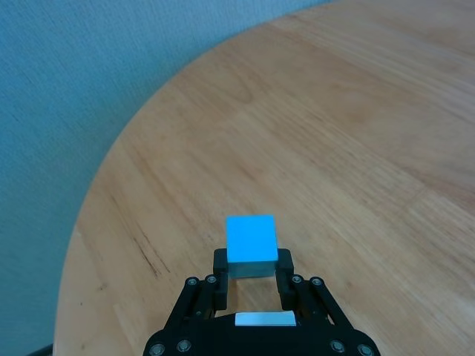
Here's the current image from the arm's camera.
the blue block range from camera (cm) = 16.9
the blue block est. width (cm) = 2.8
